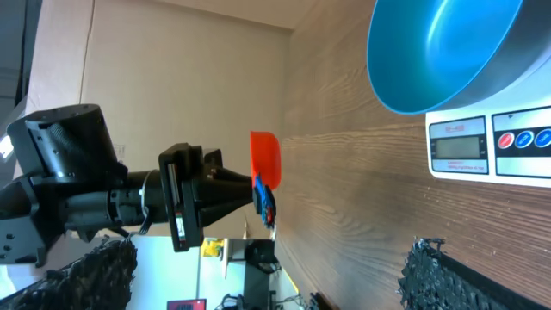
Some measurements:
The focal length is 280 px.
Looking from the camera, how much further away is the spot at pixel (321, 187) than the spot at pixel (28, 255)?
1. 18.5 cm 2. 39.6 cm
2. 39.6 cm
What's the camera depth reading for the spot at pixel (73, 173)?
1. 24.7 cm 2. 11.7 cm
1. 24.7 cm
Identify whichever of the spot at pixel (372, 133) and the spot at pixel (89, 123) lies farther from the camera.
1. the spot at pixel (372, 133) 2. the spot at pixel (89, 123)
1. the spot at pixel (372, 133)
